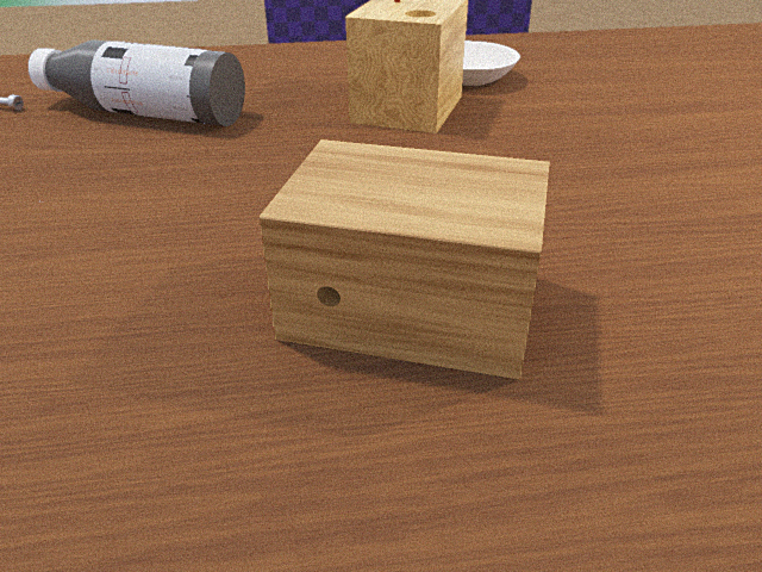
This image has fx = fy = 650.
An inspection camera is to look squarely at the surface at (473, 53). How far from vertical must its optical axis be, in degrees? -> 52
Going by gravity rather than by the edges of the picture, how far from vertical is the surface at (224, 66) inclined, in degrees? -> 0
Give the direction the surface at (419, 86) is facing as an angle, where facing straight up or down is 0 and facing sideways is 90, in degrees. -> 90
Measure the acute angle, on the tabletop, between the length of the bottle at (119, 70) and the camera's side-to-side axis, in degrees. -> 18
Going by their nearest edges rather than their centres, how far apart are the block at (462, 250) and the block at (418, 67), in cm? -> 16
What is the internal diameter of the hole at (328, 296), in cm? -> 1
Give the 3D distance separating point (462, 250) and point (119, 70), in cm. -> 33
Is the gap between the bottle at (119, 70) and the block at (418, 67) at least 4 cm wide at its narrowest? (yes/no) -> Yes
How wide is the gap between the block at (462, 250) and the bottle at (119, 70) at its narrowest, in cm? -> 17
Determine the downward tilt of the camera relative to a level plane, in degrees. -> 36
